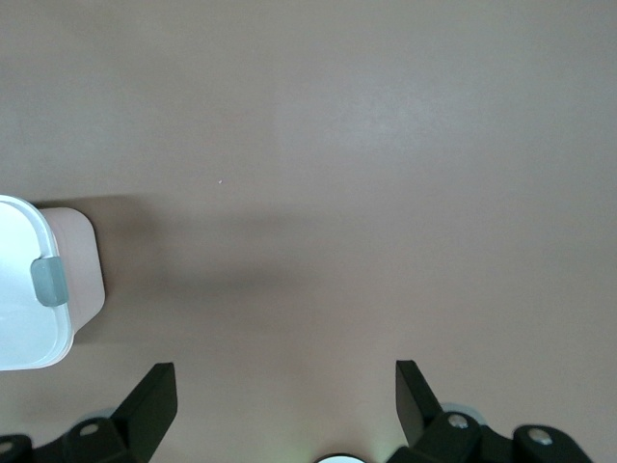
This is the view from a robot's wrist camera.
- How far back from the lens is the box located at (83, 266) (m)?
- Somewhere near 0.565 meters.
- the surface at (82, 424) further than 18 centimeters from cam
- no
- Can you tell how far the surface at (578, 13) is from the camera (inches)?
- Maybe 21.3 inches.
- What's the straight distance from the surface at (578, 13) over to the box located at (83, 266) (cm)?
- I get 82.8 centimeters.
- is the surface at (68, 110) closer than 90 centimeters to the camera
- yes
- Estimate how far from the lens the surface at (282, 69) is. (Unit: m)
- Close to 0.571 meters.
